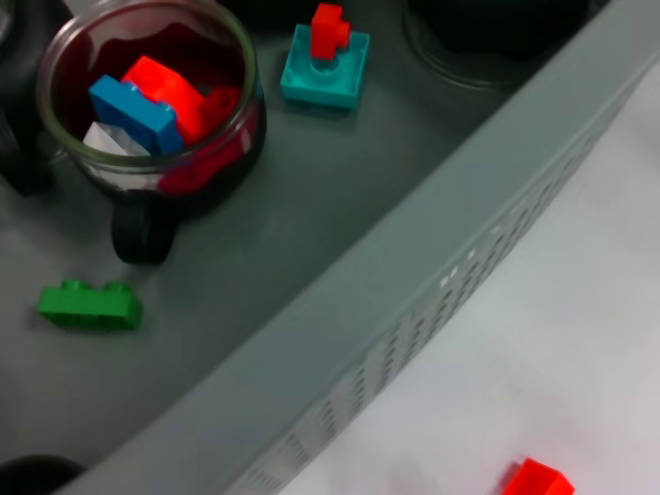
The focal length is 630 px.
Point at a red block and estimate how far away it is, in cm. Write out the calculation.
Position in the image: (331, 33)
Opposite edges: (311, 30), (348, 32)
Apparent size = √((348 − 311)² + (32 − 30)²) = 37 px
True size ≈ 1.5 cm
Distance = focal length × true size / apparent size = 630 × 1.5 / 37 = 25.5 cm
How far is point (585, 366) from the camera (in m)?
0.225
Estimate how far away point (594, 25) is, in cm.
8.8
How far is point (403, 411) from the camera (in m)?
0.220
